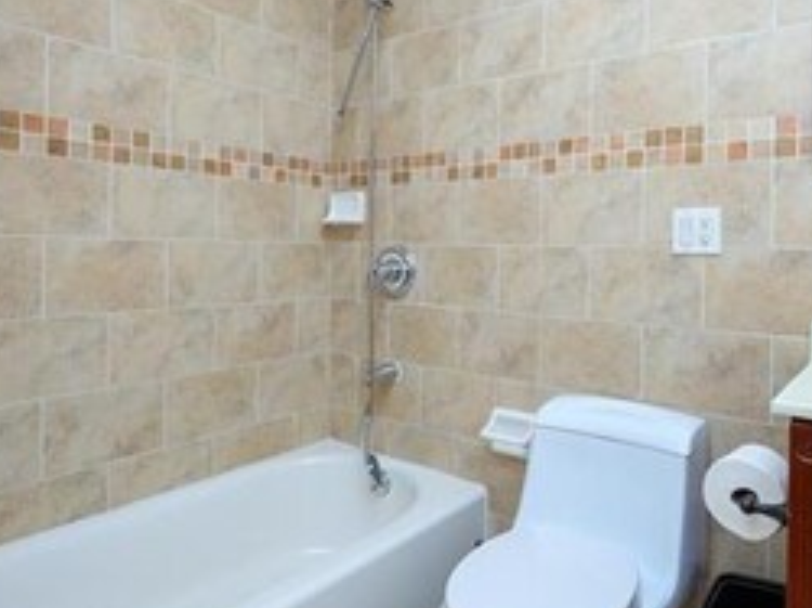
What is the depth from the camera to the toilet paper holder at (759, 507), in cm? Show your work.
Edge pixels: (729, 496), (789, 518)
Real span parallel to the image plane ≈ 12.4 cm
Span in the image = √((789 − 729)² + (518 − 496)²) = 64 px
Focal length ≈ 650 px
Depth = focal length × real span / span in the image = 650 × 12.4 / 64 = 125.9 cm
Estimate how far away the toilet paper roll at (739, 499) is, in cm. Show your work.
Edge pixels: (750, 443), (750, 543)
Real span parallel to the image plane ≈ 19.3 cm
Span in the image = 543 − 443 = 100 px
Depth = focal length × real span / span in the image = 650 × 19.3 / 100 = 125.5 cm
